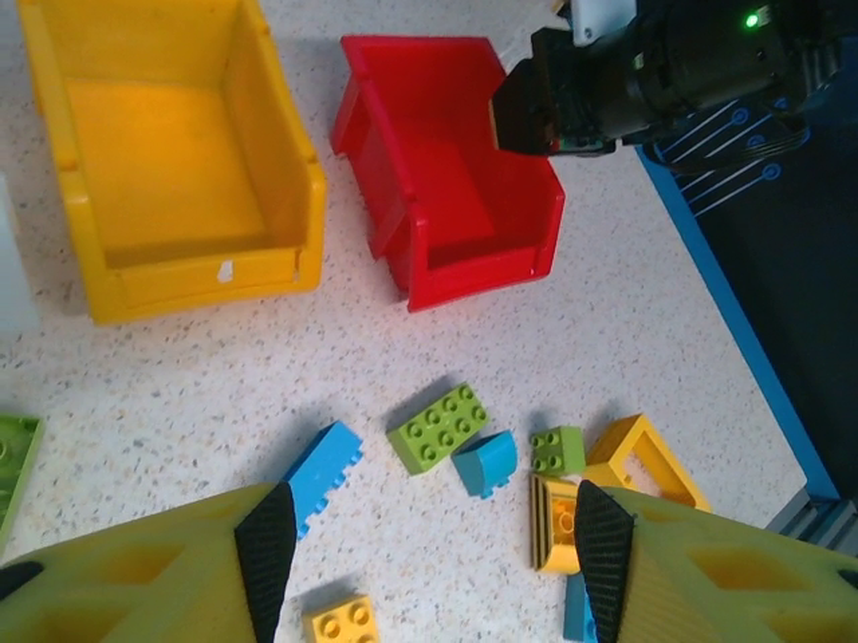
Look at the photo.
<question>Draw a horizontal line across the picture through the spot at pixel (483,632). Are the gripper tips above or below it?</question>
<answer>above</answer>
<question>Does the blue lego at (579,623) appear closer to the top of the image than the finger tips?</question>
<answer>no</answer>
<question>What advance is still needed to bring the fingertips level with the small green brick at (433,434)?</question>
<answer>approx. 0.192 m</answer>
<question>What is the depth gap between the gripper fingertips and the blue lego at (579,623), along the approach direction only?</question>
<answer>approx. 0.144 m</answer>
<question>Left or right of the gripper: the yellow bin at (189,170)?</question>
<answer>left</answer>
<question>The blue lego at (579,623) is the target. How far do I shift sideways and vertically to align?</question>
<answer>0.094 m to the right; 0.254 m down</answer>
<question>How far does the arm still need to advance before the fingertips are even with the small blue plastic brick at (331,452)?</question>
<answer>approx. 0.149 m</answer>
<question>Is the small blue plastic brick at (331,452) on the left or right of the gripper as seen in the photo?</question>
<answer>left</answer>
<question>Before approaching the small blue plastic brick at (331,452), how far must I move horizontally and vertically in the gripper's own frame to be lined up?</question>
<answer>0.056 m to the left; 0.117 m down</answer>
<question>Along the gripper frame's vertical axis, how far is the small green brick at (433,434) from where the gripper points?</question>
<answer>0.139 m down</answer>
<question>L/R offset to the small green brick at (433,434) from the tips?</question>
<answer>0.002 m to the left</answer>
